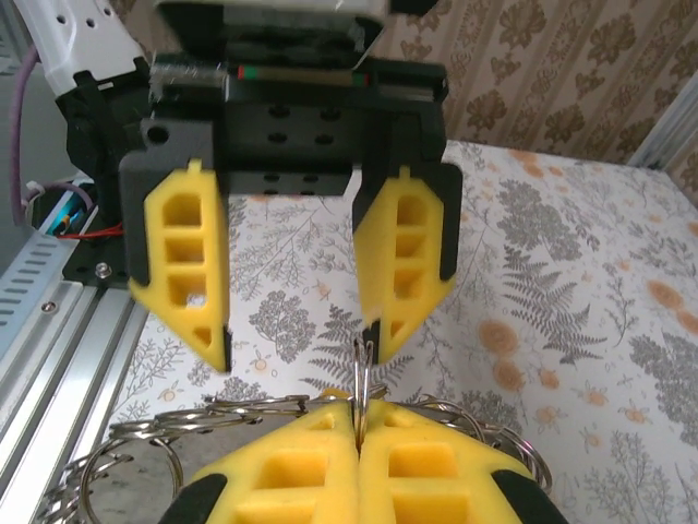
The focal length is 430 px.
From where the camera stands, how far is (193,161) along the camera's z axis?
125mm

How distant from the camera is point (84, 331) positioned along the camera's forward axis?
351 mm

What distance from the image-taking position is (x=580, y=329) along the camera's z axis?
17.05 inches

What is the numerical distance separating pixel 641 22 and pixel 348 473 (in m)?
0.78

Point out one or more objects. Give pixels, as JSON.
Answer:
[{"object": "small split ring", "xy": [361, 371]}]

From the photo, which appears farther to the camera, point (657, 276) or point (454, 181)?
point (657, 276)

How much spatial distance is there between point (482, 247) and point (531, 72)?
13.66 inches

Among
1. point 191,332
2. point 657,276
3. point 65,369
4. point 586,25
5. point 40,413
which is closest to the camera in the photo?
point 191,332

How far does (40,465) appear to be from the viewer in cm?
27.8

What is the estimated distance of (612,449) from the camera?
349mm

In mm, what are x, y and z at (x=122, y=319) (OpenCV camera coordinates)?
(-196, 49, 361)

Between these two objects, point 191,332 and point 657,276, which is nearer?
point 191,332

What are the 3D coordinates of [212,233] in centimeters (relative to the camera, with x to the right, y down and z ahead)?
(-4.1, -0.8, 12.6)

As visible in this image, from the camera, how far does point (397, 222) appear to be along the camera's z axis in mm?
150

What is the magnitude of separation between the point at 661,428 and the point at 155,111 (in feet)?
1.48

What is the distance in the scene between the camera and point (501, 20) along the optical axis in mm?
604

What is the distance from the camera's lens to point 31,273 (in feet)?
1.23

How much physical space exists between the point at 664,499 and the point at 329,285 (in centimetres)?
32.4
